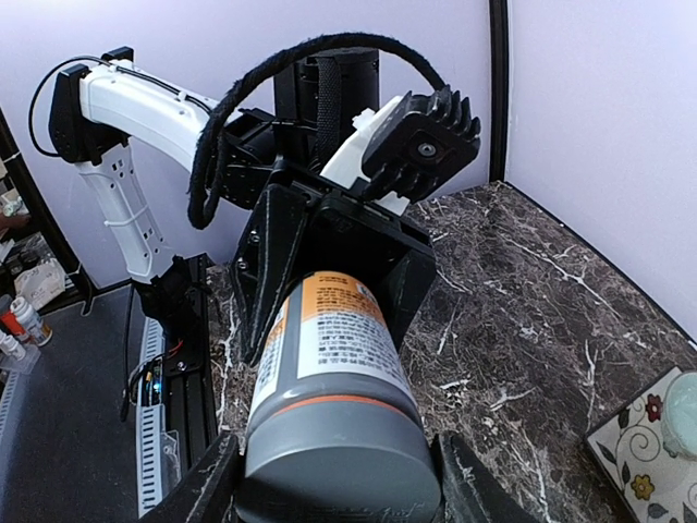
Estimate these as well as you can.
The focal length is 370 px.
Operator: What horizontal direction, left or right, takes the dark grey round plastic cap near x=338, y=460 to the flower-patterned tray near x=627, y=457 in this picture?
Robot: right
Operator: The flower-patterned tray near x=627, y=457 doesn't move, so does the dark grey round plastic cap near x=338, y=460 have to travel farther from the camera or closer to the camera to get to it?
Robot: farther
